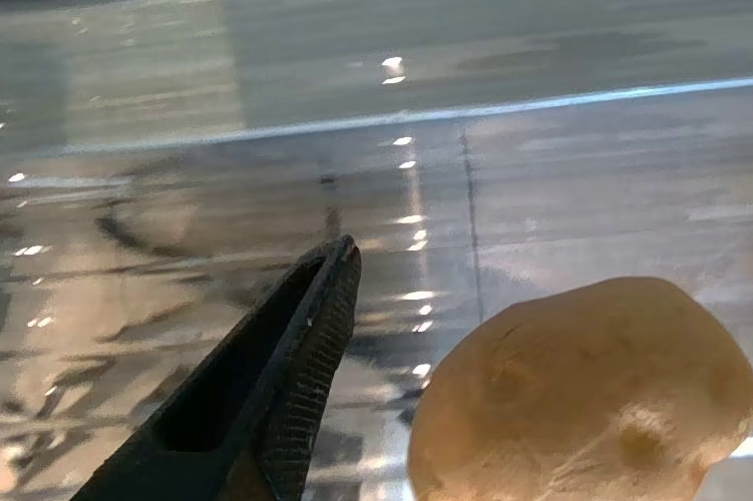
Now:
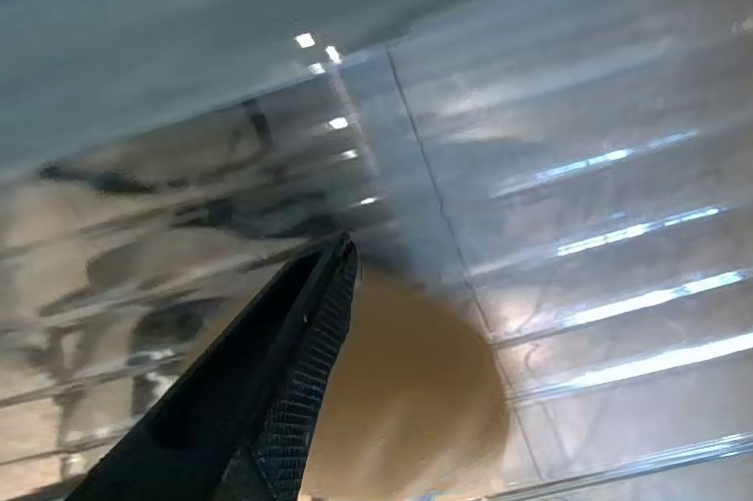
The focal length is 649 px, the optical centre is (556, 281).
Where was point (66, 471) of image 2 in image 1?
hidden
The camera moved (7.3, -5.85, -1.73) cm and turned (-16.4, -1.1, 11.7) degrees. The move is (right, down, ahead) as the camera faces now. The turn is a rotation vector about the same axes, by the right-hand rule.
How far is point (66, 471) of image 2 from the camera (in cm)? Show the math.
In image 1: hidden, so can't triangulate
Depth by eye ≈ 26.6 cm
